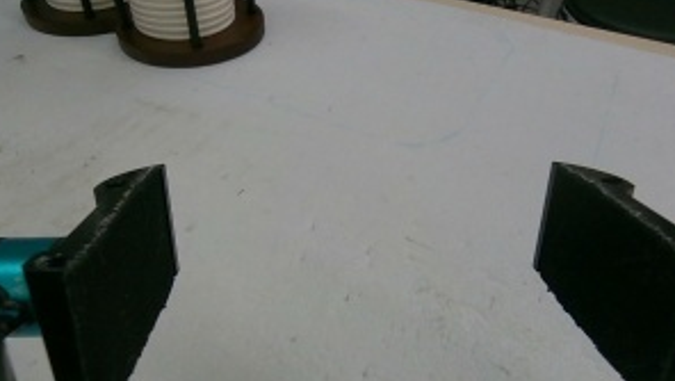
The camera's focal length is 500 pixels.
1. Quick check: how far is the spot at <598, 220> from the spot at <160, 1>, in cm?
31.1 cm
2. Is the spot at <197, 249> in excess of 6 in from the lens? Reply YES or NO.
YES
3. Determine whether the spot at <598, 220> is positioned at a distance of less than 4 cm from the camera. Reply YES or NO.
NO
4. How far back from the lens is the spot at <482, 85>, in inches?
12.9 in
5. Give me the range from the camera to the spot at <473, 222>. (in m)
0.232 m
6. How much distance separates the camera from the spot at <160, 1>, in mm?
324 mm
